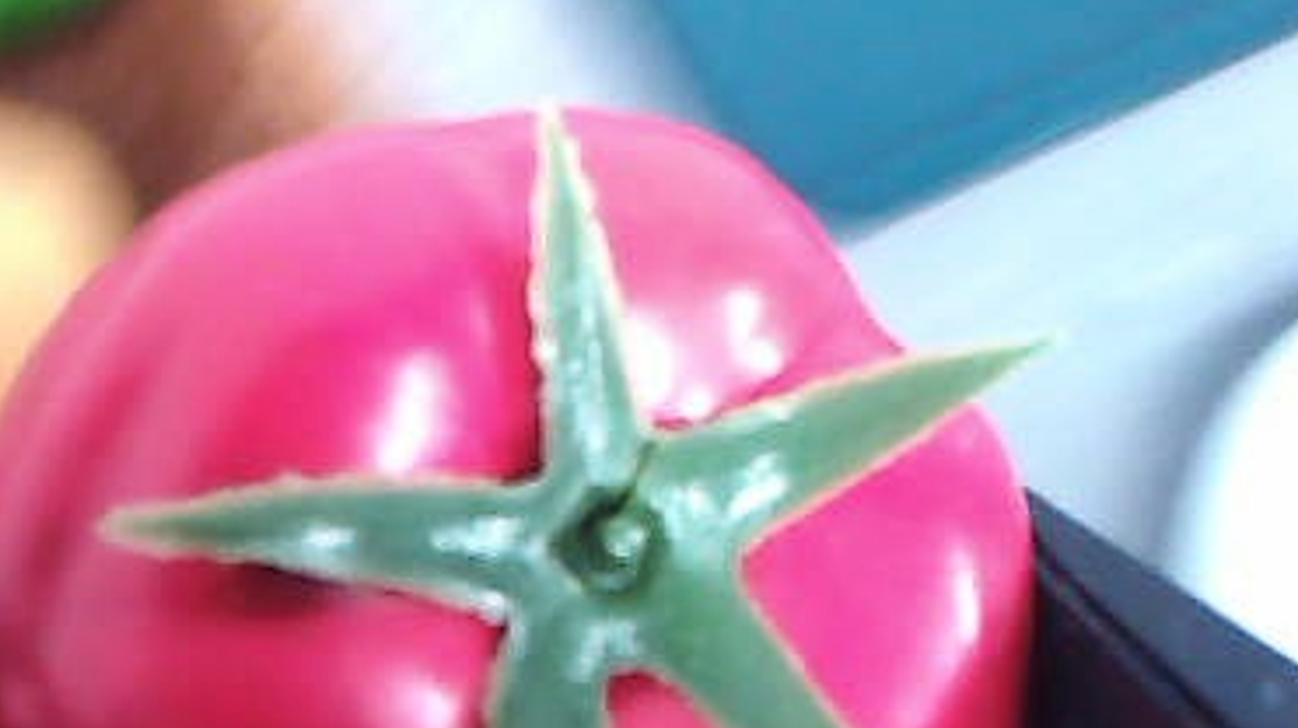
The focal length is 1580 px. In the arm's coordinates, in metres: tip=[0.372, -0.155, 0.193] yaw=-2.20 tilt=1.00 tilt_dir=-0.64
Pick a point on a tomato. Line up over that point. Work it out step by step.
Tomato: at (505, 537)
Where the gripper would land: (508, 534)
Offset right in the image ≈ -0.002 m
Offset up in the image ≈ -0.010 m
Image right, in the arm's axes = (cos(yaw), sin(yaw)) = (cos(-2.20), sin(-2.20)) = (-0.589, -0.808)
Image up, in the arm's axes = (-sin(yaw), cos(yaw)) = (0.808, -0.589)
Move = offset right × image right + offset up × image up = -0.002 × (-0.589, -0.808) + (-0.010) × (0.808, -0.589) = (-0.007, 0.008) m
New position = tip + move = (0.372, -0.155) + (-0.007, 0.008) = (0.365, -0.147) m
Length of the move = √((-0.007)² + 0.008²) = 0.011 m
Lined up already (within 0.02 m)? 0.011 < 0.02, so yes
